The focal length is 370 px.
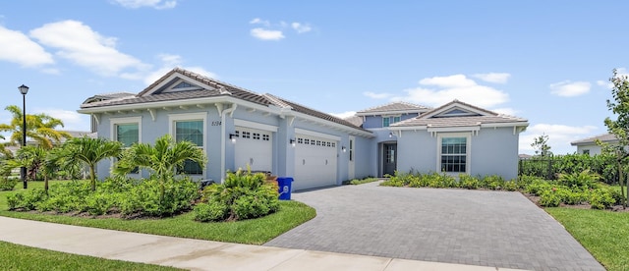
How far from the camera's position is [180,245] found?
687 cm

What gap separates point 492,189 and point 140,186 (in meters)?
15.0

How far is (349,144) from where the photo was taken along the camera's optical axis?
22406 millimetres

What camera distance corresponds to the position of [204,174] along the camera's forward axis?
42.6 feet

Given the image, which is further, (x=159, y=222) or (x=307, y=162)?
(x=307, y=162)

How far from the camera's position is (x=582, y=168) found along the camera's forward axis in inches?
873

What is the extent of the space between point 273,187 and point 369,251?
483 cm

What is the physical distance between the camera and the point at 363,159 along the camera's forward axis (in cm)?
2467

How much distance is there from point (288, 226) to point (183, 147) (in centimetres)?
403

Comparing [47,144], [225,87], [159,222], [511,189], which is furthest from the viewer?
[47,144]

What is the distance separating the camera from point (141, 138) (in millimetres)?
14523

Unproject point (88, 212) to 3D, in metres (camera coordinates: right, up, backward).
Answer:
(-6.05, -2.07, -9.94)

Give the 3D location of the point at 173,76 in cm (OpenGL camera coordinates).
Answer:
(-564, 238, -1480)

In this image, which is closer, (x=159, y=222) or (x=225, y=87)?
(x=159, y=222)

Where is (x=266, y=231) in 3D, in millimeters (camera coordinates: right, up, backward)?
(-988, -1987, -7676)

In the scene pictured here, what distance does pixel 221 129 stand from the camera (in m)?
12.6

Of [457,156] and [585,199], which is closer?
[585,199]

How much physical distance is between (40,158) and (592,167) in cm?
2866

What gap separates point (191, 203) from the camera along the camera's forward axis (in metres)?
10.6

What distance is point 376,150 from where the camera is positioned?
25969mm

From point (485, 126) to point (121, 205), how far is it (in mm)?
16698

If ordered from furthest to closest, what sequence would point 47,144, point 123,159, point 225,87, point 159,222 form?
point 47,144 → point 225,87 → point 123,159 → point 159,222

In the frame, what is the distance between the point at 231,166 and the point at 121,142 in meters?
4.74
